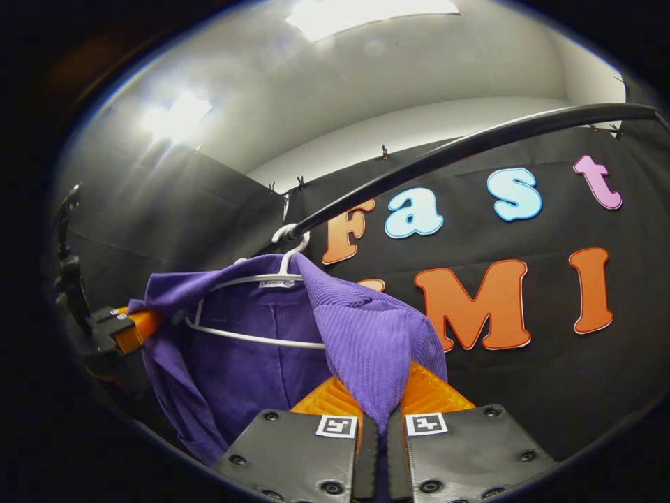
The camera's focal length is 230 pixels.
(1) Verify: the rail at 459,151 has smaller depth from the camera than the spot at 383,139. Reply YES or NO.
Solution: YES
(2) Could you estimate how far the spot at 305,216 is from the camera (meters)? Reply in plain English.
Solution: Its depth is about 1.23m.
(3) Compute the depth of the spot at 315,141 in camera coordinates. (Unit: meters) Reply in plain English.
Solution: Around 2.06m.
